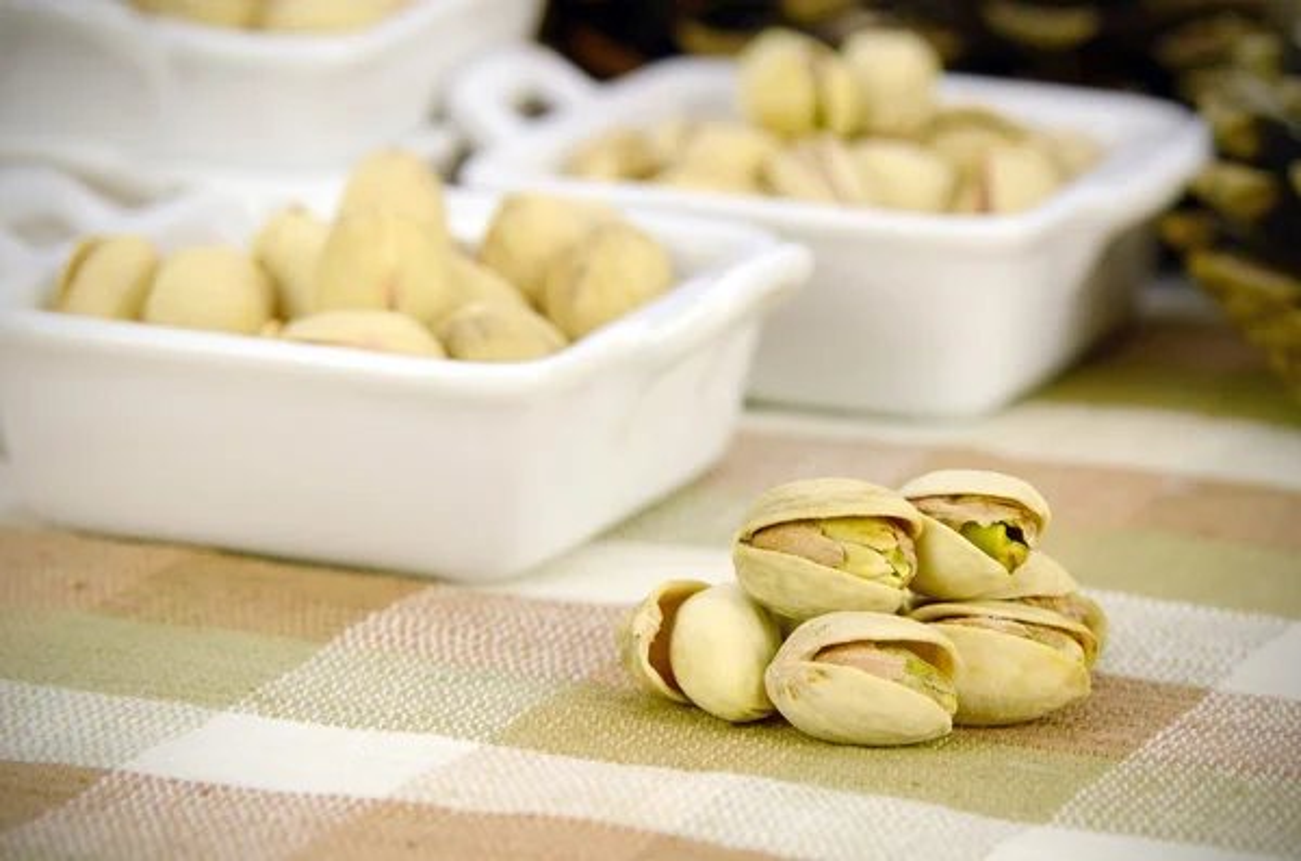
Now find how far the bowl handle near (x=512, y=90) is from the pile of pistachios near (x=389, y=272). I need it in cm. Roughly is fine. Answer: 12 centimetres.
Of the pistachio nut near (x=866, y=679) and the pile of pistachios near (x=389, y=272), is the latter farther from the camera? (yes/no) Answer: Yes.
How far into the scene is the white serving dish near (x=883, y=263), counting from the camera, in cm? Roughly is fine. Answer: 46 centimetres.
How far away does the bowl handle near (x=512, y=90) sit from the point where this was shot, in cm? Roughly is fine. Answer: 53 centimetres.
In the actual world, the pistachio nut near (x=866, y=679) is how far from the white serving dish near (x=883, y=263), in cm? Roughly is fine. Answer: 12 centimetres.
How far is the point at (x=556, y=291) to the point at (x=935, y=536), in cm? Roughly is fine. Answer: 8 centimetres.
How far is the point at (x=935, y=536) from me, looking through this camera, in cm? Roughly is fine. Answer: 36 centimetres.
